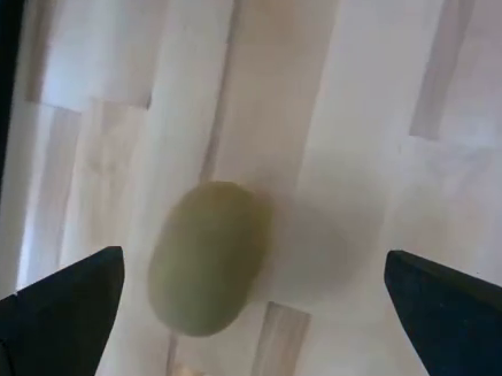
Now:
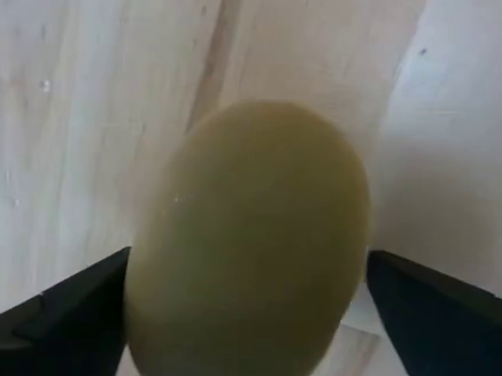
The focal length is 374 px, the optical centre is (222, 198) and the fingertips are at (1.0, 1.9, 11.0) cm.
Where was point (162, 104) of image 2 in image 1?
[181, 180]
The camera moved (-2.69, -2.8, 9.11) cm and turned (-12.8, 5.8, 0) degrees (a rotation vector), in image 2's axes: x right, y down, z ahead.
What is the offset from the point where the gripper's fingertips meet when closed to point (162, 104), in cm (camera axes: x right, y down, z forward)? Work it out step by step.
In image 1: (181, 180)
Lens distortion: small, but there's too little parallax to triangulate reliably
Depth by eye ≈ 10.0 cm
Right of the camera = (x − centre x) × depth / focal length = (162 − 222) × 10.0 / 374 = -1.6 cm
Down from the camera = (y − centre y) × depth / focal length = (104 − 198) × 10.0 / 374 = -2.5 cm
From the fingertips = (right, down, depth) − fingertips = (-1.6, -2.5, 10.0) − (1.0, 1.9, 11.0) = (-2.6, -4.4, -1.0) cm
Between the fingers? no
